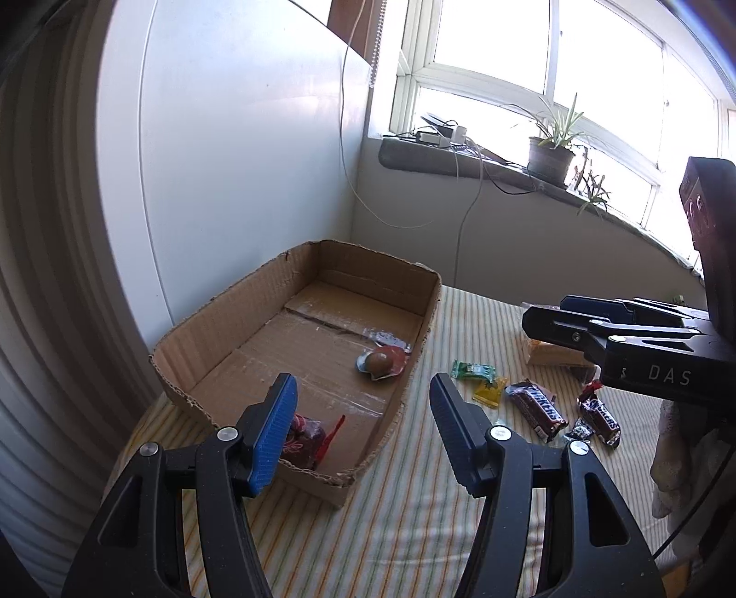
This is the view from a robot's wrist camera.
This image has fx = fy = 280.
the spot at 183,305–the packaged brown egg at pixel 381,361 distance: 190 millimeters.
Euclidean distance the spot at 318,193 to the spot at 473,235: 418 millimeters.
the potted plant at pixel 549,157 camera depth: 538 millimeters.
the spot at 473,235 vs the red snack bag at pixel 308,437 depth delta: 521 millimeters.
the packaged brown egg at pixel 381,361 z-depth: 249 millimeters.
distance the open cardboard box at pixel 230,330 to the red snack bag at pixel 308,437: 136 millimeters.
range the spot at 505,152 to the potted plant at pixel 549,157: 732 millimeters.
lens-to-open cardboard box at pixel 230,330 distance: 243 millimeters.
